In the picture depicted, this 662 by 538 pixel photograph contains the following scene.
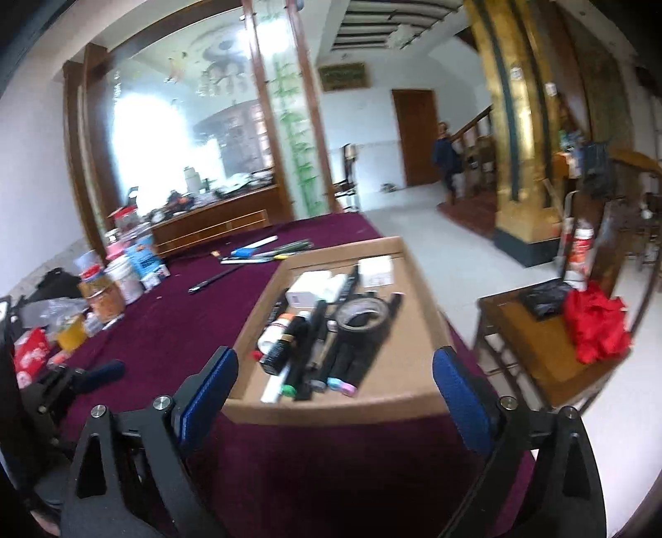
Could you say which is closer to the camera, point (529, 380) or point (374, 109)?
point (529, 380)

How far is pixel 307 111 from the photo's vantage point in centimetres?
119.8

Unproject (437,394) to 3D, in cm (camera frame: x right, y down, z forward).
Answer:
(7.0, 7.6, 14.8)

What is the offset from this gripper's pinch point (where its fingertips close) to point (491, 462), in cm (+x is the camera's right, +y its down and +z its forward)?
(3.9, 0.9, -8.7)

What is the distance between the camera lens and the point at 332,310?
1.035 feet

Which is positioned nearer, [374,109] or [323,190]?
[323,190]

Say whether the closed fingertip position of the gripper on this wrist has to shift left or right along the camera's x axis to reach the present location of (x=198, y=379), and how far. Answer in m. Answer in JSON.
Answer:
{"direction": "left", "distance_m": 0.050}

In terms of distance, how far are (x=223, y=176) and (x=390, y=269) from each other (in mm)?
1343

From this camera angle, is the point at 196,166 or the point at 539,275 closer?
the point at 196,166

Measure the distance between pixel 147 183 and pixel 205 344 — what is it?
156.0cm

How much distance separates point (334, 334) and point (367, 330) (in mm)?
63

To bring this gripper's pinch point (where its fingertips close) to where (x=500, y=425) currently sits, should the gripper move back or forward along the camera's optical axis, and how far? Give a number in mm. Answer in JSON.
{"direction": "back", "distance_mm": 74}

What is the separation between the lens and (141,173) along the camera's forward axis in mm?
1222

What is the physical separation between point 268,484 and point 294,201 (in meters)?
1.437

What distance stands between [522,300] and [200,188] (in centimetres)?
163.4

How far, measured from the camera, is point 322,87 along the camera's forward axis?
3.599m

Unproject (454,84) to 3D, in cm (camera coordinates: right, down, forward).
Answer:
(245.5, -395.5, 355.1)

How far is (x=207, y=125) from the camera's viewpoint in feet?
3.875

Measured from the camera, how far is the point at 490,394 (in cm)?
6.7

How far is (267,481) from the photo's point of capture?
147mm

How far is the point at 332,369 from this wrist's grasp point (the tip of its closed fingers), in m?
0.103

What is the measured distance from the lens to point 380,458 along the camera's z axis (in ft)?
0.501

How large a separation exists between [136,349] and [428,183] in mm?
5229

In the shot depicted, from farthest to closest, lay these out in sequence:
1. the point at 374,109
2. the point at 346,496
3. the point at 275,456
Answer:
the point at 374,109
the point at 275,456
the point at 346,496

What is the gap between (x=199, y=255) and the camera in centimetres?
69.1

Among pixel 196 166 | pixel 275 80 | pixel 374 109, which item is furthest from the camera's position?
pixel 374 109

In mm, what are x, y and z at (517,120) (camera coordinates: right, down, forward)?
(1336, -1151, 1190)
